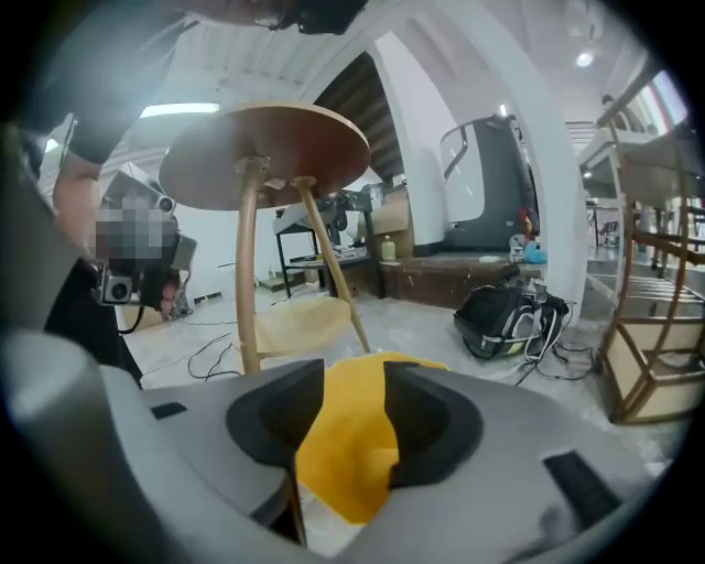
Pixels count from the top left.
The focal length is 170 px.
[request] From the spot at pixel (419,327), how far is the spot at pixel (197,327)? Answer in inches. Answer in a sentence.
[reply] Going straight from the spot at pixel (419,327) to the spot at pixel (197,327) covers 72 inches.
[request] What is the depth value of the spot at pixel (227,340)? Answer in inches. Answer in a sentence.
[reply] The photo places the spot at pixel (227,340) at a depth of 37 inches.
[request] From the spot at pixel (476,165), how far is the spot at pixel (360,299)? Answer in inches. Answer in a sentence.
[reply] A straight line from the spot at pixel (476,165) to the spot at pixel (360,299) would be 54 inches long.
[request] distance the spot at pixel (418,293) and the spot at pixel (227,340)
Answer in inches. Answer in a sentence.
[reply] In the real scene, the spot at pixel (418,293) and the spot at pixel (227,340) are separated by 51 inches, point to point.
